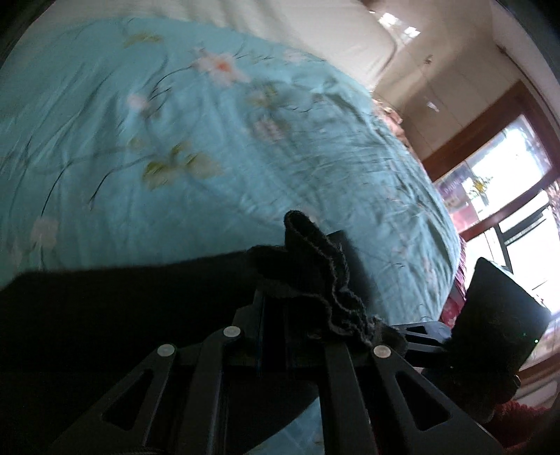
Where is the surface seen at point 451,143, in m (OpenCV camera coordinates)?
(1.635, -0.855, 1.372)

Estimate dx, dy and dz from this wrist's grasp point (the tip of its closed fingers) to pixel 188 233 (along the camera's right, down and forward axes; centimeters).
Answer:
(-7.1, -3.6, 3.6)

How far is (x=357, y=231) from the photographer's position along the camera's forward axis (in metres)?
0.273

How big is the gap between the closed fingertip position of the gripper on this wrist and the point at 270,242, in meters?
0.081

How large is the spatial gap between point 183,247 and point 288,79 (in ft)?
1.444

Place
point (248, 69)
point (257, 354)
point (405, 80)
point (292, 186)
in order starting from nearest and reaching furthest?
point (257, 354)
point (292, 186)
point (248, 69)
point (405, 80)

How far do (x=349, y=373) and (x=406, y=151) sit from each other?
0.790 metres

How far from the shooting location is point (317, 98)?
40.9 cm

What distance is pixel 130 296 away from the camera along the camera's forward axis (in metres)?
0.121

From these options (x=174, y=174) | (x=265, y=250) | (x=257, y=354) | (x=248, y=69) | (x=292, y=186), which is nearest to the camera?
(x=257, y=354)

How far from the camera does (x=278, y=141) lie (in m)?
0.280

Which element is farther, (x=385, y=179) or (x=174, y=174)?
(x=385, y=179)

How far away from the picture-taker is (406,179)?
47.1 cm

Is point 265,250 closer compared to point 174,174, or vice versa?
point 265,250

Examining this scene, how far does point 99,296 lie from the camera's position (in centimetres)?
10.9

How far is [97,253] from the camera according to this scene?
0.122 metres

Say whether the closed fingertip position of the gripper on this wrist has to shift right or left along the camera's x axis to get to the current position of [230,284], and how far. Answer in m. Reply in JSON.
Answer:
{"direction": "left", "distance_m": 0.034}

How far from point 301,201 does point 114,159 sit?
0.681 feet

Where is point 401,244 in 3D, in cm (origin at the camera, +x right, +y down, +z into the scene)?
(20.9, 1.5, 31.4)

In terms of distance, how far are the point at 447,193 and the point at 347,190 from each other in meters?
2.832

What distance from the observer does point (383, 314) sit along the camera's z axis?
23.1 centimetres

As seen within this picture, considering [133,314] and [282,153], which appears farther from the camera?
[282,153]

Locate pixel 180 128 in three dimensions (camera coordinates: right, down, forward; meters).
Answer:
(-0.106, -0.119, 0.202)

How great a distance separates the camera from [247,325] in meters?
0.085

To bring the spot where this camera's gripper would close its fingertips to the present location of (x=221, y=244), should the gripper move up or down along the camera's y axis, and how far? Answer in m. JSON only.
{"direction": "up", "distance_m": 0.027}

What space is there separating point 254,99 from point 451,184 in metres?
2.871

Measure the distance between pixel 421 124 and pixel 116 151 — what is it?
2.219 meters
